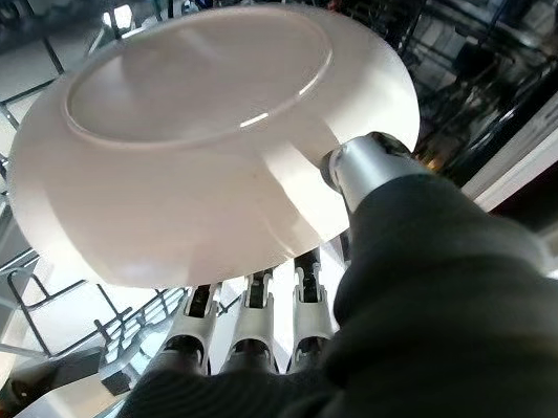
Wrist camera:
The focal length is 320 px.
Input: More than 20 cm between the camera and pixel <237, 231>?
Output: no
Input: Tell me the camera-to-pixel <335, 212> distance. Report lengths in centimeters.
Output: 12.1 cm
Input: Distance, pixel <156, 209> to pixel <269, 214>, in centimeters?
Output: 4.1 cm
